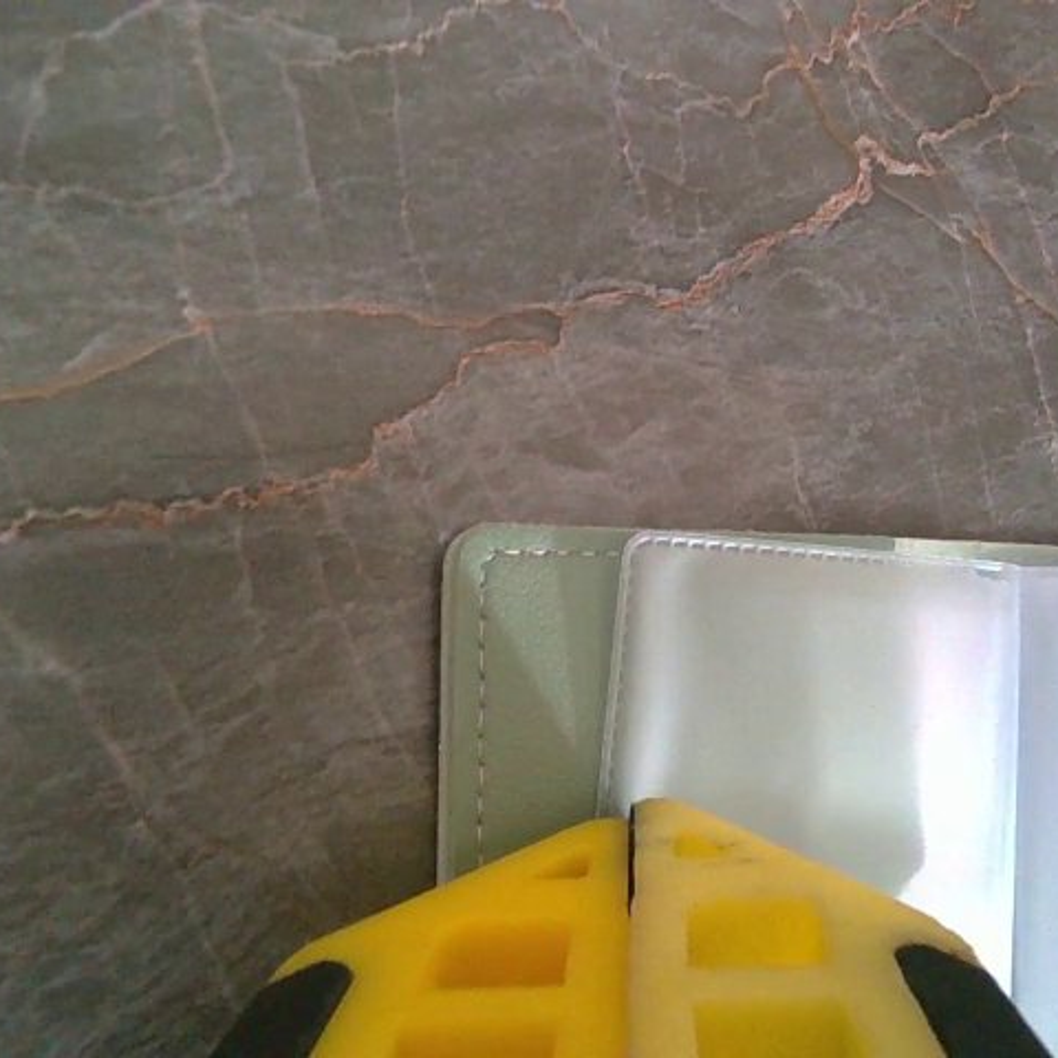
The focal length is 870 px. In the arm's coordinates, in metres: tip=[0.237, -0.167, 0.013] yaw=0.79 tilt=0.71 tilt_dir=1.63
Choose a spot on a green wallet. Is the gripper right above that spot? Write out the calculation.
Green wallet: at (530, 589)
Going straight down, the gripper lands at: (623, 839)
Gap right in the image: about -0.010 m
Gap up in the image: about 0.029 m
Image right, in the arm's axes = (cos(yaw), sin(yaw)) = (cos(0.79), sin(0.79)) = (0.704, 0.710)
Image up, in the arm's axes = (-sin(yaw), cos(yaw)) = (-0.710, 0.704)
Move = gap right * image right + gap up * image up = -0.010 * (0.704, 0.710) + 0.029 * (-0.710, 0.704) = (-0.028, 0.013) m
New position = tip + move = (0.237, -0.167) + (-0.028, 0.013) = (0.209, -0.154) m
Distance to move = sqrt((-0.028)^2 + 0.013^2) = 0.031 m
Lined up (within 0.02 m)? 0.031 >= 0.02, so no
